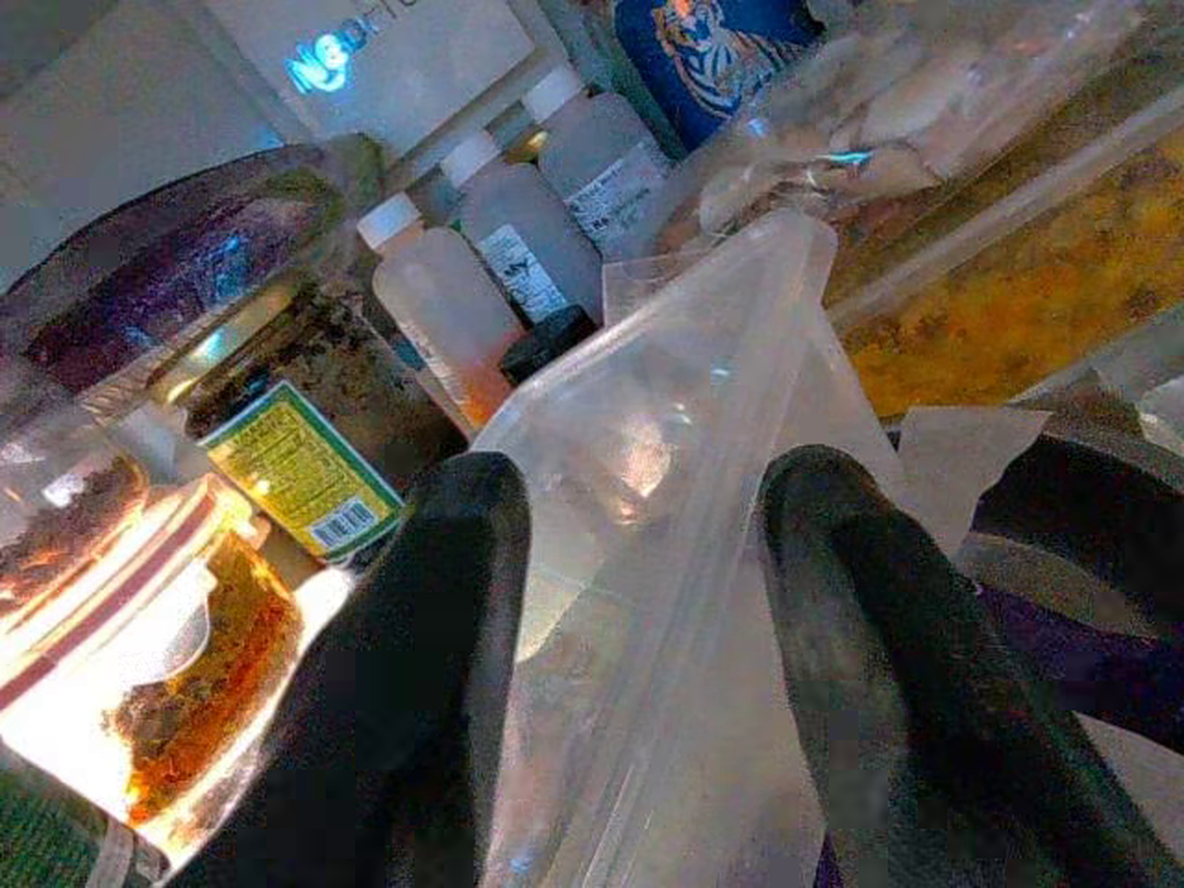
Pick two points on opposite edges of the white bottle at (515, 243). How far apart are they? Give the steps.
Physical size ~ 3.8 cm
Endpoints: (488, 263), (565, 208)
Size in the image = sqrt((565 - 488)**2 + (263 - 208)**2) = 95 px
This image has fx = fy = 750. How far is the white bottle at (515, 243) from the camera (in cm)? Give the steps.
Depth = focal length * physical size / size in the image = 750 * 3.8 / 95 = 30.0 cm
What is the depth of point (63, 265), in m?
0.274
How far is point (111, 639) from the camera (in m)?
0.183
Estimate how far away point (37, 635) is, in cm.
18.1
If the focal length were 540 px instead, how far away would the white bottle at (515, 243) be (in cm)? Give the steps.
Depth = focal length * physical size / size in the image = 540 * 3.8 / 95 = 21.6 cm
